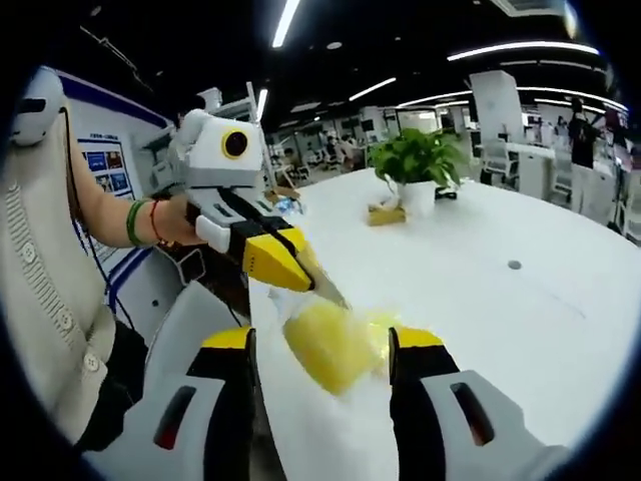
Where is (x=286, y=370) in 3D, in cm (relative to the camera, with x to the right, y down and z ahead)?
(-6.1, 23.4, 31.6)

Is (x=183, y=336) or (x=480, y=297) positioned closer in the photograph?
(x=183, y=336)

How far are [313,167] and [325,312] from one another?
5678mm

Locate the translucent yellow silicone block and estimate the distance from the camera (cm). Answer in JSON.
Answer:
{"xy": [333, 346], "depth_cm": 12.8}

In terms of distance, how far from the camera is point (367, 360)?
0.13m

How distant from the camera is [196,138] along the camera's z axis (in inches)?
5.97

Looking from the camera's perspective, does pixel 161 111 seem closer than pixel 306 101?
Yes

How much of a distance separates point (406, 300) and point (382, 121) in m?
5.79

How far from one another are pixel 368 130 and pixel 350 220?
5.27m

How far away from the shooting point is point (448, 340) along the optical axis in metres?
0.28

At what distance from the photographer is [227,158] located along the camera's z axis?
0.17m

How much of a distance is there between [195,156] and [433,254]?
0.55 meters

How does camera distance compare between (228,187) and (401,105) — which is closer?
(228,187)

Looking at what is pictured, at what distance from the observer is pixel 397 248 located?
0.58 m

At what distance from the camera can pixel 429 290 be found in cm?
40.2

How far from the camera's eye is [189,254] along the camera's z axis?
164.9 cm

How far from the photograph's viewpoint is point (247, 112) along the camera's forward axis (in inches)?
93.14

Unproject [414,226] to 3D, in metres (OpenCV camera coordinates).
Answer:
(0.314, -0.035, 0.671)
